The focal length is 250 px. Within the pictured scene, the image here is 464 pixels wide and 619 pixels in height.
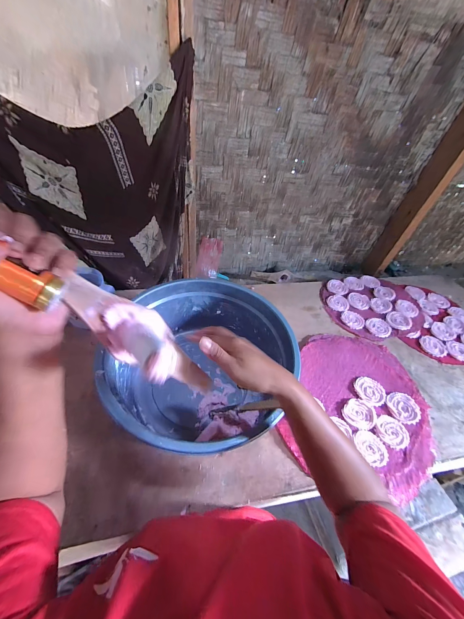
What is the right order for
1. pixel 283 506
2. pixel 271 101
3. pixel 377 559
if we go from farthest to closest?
pixel 283 506
pixel 271 101
pixel 377 559

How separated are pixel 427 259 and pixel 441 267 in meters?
0.081

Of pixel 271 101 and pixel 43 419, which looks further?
pixel 271 101

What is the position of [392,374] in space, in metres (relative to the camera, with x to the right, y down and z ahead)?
(0.463, 0.187, 0.722)

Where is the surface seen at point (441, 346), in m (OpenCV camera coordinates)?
(0.678, 0.118, 0.810)

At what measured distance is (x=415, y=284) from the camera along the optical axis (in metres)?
1.049

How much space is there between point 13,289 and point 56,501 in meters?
0.275

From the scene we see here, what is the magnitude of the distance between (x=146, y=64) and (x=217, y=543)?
34.91 inches

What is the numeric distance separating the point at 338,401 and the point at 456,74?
0.957 metres

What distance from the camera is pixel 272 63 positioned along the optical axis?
0.623 m

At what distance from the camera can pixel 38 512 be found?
0.263 meters

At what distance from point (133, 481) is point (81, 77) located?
86.0 centimetres

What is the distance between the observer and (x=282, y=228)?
100.5cm

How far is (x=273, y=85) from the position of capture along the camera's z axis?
0.657 meters

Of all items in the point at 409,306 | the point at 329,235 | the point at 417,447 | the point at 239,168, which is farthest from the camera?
the point at 329,235

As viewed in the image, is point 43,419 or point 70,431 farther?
point 70,431

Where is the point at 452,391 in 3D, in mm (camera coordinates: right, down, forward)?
(628, 232, 712)

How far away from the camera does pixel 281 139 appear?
2.488 feet

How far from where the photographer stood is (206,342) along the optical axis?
1.071 feet

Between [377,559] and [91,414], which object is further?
[91,414]

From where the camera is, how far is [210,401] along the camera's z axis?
2.018 feet

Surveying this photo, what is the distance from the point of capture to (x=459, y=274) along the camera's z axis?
1230mm

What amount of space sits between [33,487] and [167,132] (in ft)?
2.277
